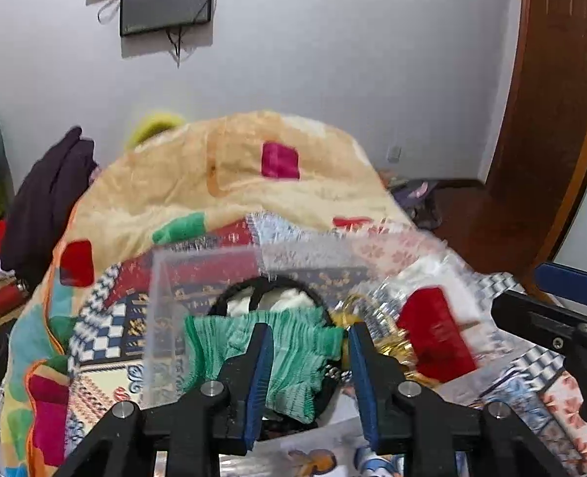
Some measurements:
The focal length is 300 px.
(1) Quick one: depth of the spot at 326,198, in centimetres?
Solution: roughly 59.3 cm
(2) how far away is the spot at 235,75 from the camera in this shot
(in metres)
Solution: roughly 1.217 m
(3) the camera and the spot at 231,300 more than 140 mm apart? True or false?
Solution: true
